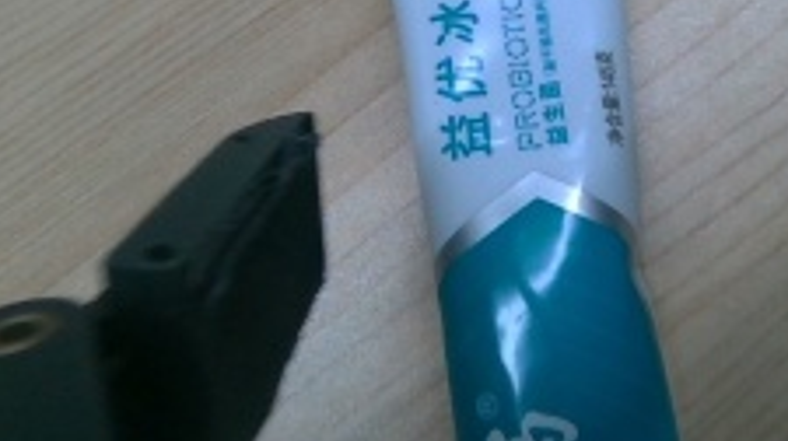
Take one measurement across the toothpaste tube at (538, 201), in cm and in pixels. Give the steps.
Actual size ≈ 3.3 cm
Edges: (429, 214), (634, 190)
Size in pixels = √((634 - 429)² + (214 - 190)²) = 206 px
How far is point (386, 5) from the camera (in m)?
0.148
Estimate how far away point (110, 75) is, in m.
0.151
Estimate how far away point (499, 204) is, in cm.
11.8
